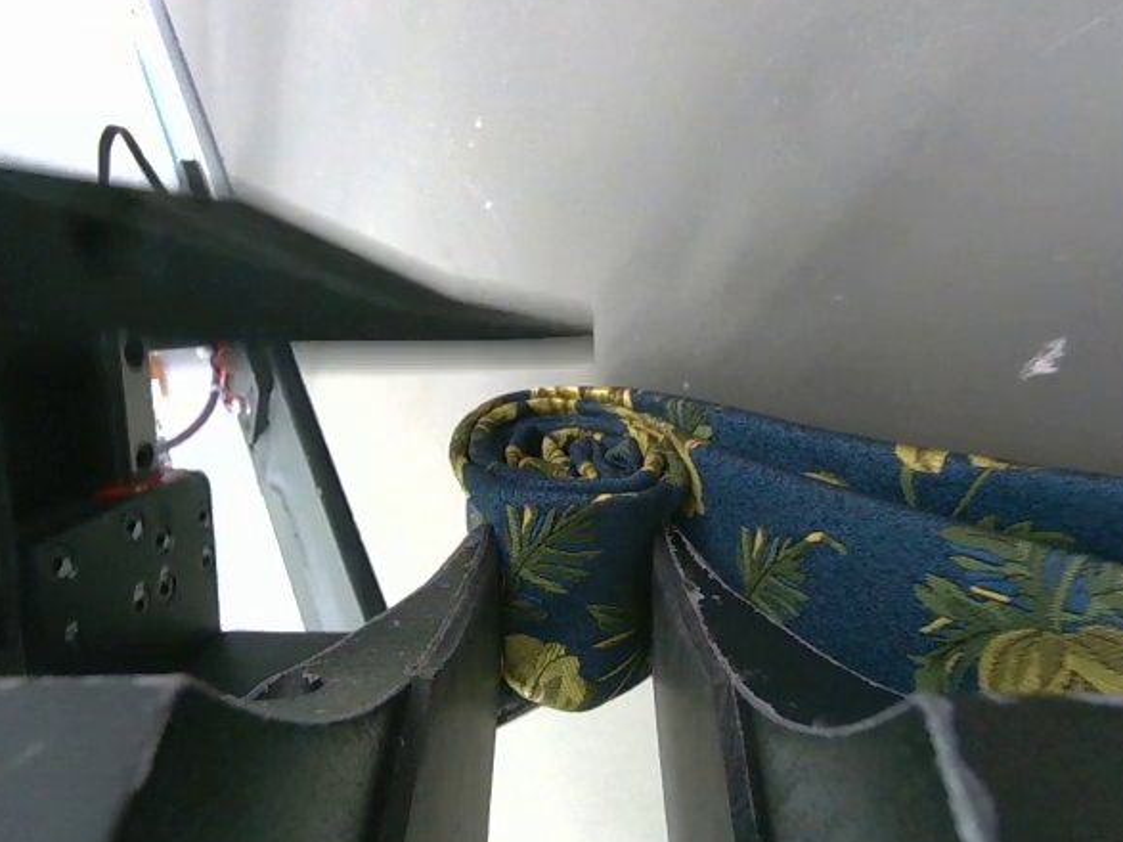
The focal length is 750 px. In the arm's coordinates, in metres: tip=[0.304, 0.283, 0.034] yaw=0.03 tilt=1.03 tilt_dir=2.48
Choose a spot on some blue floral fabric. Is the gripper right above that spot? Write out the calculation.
Blue floral fabric: pixel (938, 571)
Going straight down, the gripper lands at: (671, 512)
Offset right in the picture ≈ 0.068 m
Offset up in the picture ≈ 0.018 m (measured in the arm's xy plane; from this camera angle, the point appears below the landing spot)
Picture right, in the arm's axes = (cos(yaw), sin(yaw)) = (cos(0.03), sin(0.03)) = (1.000, 0.030)
Picture up, in the arm's axes = (-sin(yaw), cos(yaw)) = (-0.030, 1.000)
Move = offset right × picture right + offset up × picture up = 0.068 × (1.000, 0.030) + 0.018 × (-0.030, 1.000) = (0.067, 0.020) m
Target = tip + move = (0.304, 0.283) + (0.067, 0.020) = (0.371, 0.303) m
Distance to move = √(0.067² + 0.020²) = 0.070 m
Lined up (within 0.02 m)? 0.070 ≥ 0.02, so no
